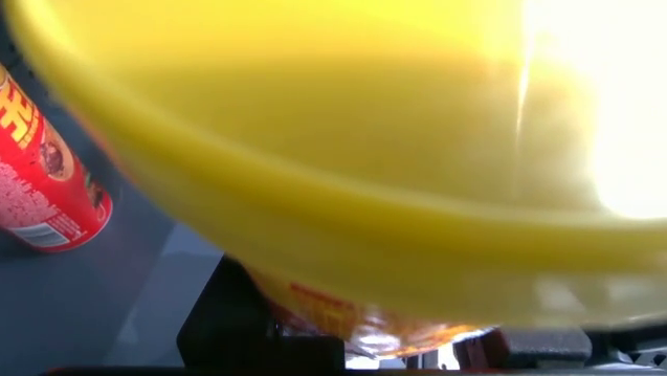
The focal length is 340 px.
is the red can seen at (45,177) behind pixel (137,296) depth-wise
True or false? false
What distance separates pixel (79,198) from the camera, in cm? 24.5 centimeters
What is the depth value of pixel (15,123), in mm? 190 millimeters
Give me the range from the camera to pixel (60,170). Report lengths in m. 0.224 meters
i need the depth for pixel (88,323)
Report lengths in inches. 9.4 inches
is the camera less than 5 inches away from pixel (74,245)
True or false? false
